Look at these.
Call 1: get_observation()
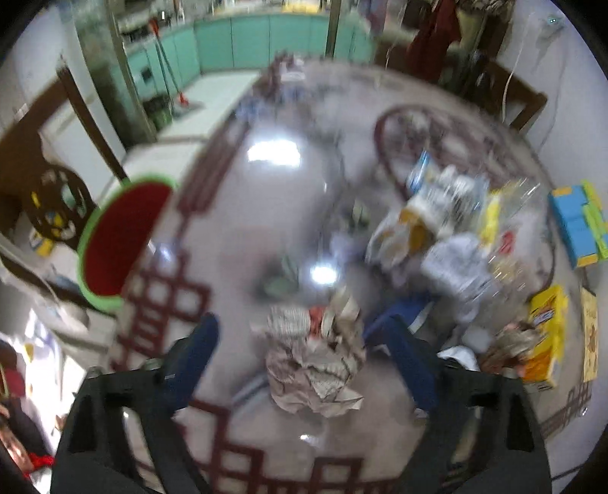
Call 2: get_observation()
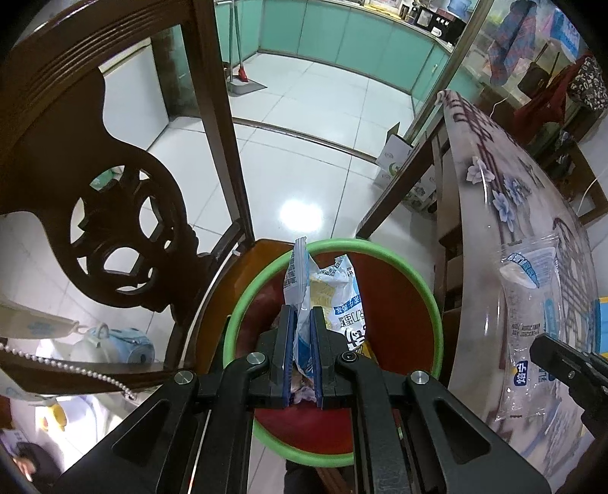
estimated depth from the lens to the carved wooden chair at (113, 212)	6.6 in
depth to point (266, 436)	6.2 in
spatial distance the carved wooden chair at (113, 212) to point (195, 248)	6.3 in
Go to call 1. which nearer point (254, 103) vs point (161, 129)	point (254, 103)
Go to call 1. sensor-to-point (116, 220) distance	13.8 in
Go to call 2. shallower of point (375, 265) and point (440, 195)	point (375, 265)
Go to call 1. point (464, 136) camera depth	13.4 in
